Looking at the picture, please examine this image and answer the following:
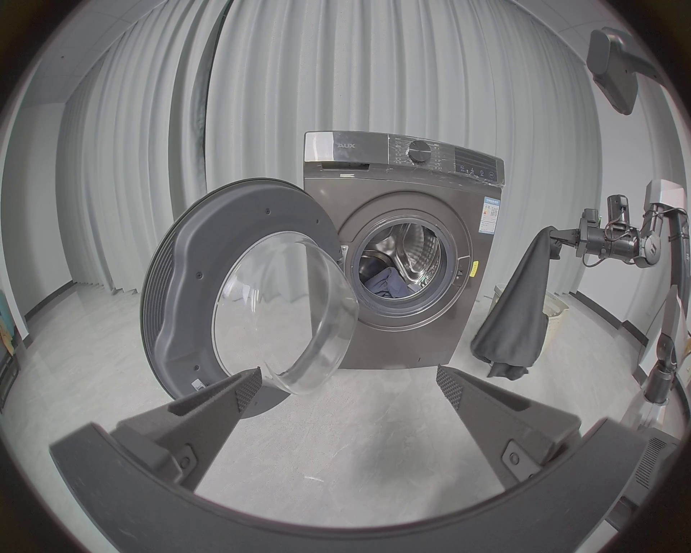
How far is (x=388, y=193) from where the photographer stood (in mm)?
468

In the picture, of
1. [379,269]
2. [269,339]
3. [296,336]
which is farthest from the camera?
[379,269]

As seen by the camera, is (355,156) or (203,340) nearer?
(203,340)

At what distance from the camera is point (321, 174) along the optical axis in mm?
447

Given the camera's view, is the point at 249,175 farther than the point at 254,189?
Yes

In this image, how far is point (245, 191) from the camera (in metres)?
0.218

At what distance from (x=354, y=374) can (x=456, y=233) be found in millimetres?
652

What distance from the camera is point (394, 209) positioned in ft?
1.610

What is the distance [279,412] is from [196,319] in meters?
0.564

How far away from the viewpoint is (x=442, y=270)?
0.577m

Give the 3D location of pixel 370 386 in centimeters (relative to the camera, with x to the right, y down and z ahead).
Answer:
(10.1, 44.0, 67.2)

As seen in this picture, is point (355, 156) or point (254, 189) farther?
point (355, 156)

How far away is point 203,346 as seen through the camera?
196mm

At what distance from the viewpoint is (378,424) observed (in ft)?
1.722

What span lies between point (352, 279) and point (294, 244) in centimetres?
28.1

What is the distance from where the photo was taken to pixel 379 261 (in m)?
0.856

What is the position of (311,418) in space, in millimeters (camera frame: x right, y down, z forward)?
(-114, 492, 541)

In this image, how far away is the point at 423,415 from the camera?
0.544 m

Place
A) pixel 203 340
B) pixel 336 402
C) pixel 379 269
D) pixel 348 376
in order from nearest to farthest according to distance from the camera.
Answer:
pixel 203 340
pixel 336 402
pixel 348 376
pixel 379 269

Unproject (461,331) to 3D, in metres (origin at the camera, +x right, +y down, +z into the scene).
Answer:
(0.461, 0.221, 0.650)

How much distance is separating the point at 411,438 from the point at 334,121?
4.719ft

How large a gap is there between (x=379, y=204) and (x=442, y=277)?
31.4 centimetres

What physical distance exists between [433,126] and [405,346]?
113.4cm
